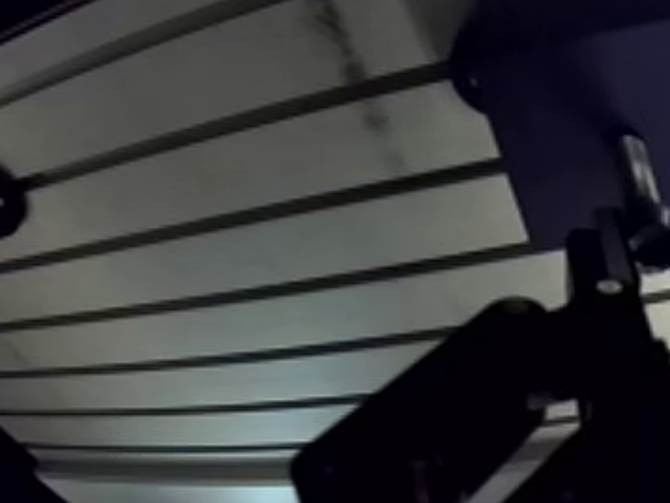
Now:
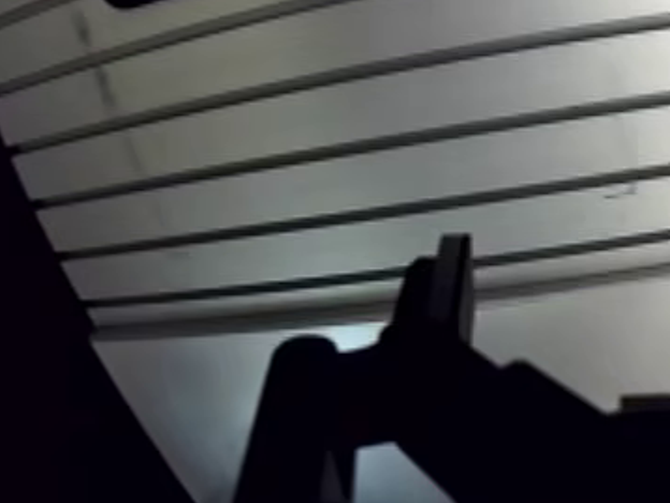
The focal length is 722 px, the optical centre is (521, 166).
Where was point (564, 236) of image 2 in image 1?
hidden
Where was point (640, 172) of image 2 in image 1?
hidden
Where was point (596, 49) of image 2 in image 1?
[436, 281]
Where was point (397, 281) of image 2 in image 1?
[291, 449]
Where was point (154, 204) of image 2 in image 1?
[51, 387]
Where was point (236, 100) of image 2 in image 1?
[87, 316]
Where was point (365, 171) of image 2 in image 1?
[227, 377]
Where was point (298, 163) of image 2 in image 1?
[163, 368]
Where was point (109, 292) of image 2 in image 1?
[42, 440]
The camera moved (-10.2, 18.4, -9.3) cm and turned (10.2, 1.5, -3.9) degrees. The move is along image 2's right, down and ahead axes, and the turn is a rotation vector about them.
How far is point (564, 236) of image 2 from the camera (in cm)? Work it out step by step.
Same point in image 1: hidden, so can't triangulate
Depth ≈ 48.7 cm
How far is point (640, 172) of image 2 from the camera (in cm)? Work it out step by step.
Same point in image 1: hidden, so can't triangulate
Depth ≈ 46.7 cm
